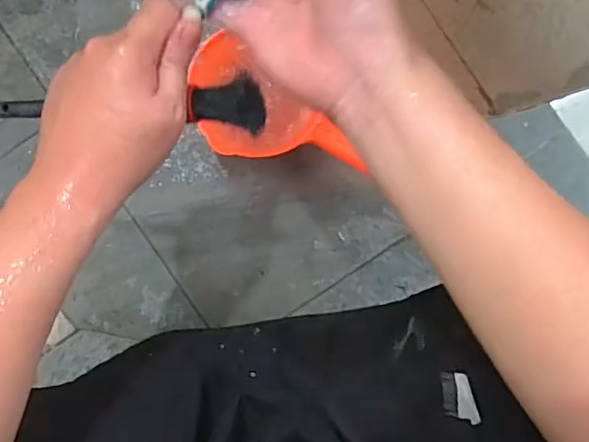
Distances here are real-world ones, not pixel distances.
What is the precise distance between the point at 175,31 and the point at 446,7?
0.853ft

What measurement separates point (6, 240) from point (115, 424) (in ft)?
0.705

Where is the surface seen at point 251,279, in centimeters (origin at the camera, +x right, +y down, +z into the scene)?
(-6.0, 7.9, 76.5)

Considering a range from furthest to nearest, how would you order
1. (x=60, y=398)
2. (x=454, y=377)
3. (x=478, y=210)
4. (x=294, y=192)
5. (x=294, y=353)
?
(x=294, y=192) → (x=294, y=353) → (x=60, y=398) → (x=454, y=377) → (x=478, y=210)

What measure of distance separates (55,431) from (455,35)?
47.4 centimetres

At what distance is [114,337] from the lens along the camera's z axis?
76.0cm

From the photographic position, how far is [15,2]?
72.0 cm

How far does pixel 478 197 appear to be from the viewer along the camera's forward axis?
29.8 cm

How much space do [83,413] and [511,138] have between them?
0.609 meters

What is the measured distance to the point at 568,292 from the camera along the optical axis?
28.7 cm

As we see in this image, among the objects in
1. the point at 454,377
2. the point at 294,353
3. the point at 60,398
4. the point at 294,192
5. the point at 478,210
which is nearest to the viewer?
the point at 478,210

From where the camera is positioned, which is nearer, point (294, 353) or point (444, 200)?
point (444, 200)

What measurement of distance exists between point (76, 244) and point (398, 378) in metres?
0.284

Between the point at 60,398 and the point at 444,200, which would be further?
the point at 60,398

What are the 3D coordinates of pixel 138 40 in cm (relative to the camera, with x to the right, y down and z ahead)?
(-9.5, -11.0, 33.1)

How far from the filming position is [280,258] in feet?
2.502

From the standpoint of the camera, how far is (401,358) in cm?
49.4

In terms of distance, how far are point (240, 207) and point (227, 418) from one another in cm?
31.2

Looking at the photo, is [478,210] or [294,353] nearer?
[478,210]

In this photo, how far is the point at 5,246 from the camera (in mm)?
321

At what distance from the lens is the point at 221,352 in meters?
0.636

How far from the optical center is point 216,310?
2.512 ft

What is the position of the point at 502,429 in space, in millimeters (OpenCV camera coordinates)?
(131, 133, 383)
